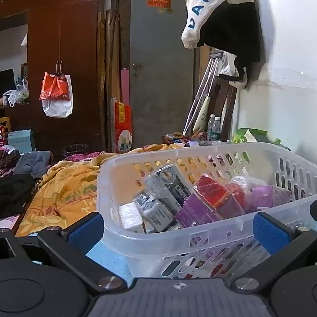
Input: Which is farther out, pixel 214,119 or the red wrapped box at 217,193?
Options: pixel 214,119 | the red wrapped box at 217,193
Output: pixel 214,119
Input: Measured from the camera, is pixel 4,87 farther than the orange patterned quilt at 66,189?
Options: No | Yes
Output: Yes
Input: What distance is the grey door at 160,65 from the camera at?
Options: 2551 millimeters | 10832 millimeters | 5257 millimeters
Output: 2551 millimeters
